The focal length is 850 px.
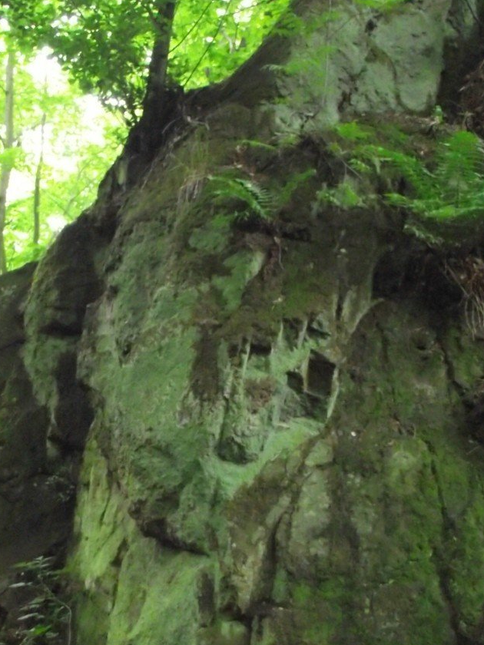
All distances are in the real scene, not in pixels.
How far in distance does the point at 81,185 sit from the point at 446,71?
1035 cm

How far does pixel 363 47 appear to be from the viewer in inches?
294

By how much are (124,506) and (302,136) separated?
303 centimetres

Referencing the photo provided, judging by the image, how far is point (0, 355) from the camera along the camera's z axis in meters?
7.55

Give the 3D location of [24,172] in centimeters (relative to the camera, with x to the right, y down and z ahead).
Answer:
(-411, -283, 1607)

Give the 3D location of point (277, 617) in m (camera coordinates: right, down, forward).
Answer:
(0.21, 1.71, 4.82)

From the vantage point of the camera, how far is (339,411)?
575 centimetres

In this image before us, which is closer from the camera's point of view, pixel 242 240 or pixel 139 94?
pixel 242 240

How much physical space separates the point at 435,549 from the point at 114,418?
91.1 inches

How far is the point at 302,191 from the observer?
6262 millimetres

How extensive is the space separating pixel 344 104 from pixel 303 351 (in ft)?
7.95

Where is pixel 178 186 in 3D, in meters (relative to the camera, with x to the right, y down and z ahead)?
(-0.50, -1.04, 6.70)

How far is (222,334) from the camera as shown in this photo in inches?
222

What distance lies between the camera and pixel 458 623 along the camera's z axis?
198 inches

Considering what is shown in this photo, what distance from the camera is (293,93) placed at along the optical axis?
6.96 metres

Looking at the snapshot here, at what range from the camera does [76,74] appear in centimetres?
733

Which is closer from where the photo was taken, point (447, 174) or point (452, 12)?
point (447, 174)

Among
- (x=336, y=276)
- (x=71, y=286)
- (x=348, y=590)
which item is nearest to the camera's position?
(x=348, y=590)

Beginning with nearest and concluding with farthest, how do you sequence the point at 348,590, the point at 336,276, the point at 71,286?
the point at 348,590
the point at 336,276
the point at 71,286

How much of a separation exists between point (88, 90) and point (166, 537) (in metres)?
4.15

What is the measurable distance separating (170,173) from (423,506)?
3294mm

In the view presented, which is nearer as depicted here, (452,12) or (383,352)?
(383,352)

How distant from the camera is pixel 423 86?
24.9 feet
